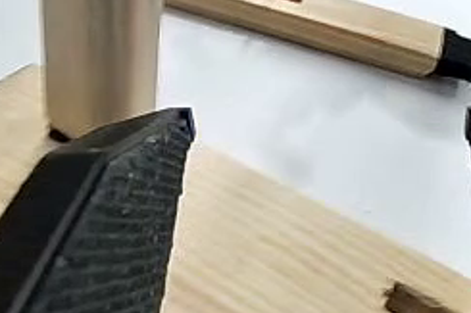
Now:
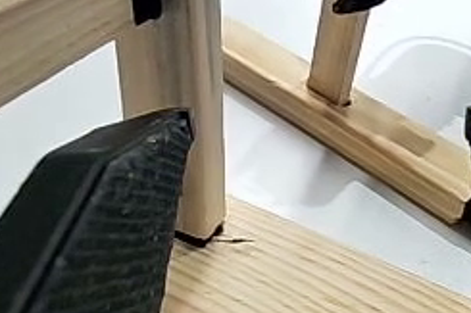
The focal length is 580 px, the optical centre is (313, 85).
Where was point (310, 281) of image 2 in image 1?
[243, 219]
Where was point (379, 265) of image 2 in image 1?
[319, 209]
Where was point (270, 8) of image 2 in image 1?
out of view
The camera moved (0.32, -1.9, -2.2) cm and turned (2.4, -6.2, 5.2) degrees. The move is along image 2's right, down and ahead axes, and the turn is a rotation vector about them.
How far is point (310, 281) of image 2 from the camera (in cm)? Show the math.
Same point in image 1: (243, 219)
Lens distortion: small
Without the rotation = (243, 219) rotated by (-2.4, 6.2, -5.2) degrees = (319, 247)
Shift in y = 247 - 281 = -34 px
Pixels from centre = 247 - 85 = 162 px
Depth = (focal length * move down - pixels from centre * move ahead) / shift = (580 * (-1.9) - 162 * (-2.2)) / (-34) = (-1102 - (-356.4)) / (-34) = -745.6 / (-34) = 21.9 cm
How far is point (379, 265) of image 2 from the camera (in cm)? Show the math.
Same point in image 1: (319, 209)
Lens distortion: small
Without the rotation = (319, 209) rotated by (-2.4, 6.2, -5.2) degrees = (395, 232)
Shift in y = 232 - 265 = -33 px
Pixels from centre = 232 - 85 = 147 px
Depth = (focal length * move down - pixels from centre * move ahead) / shift = (580 * (-1.9) - 147 * (-2.2)) / (-33) = (-1102 - (-323.4)) / (-33) = -778.6 / (-33) = 23.6 cm
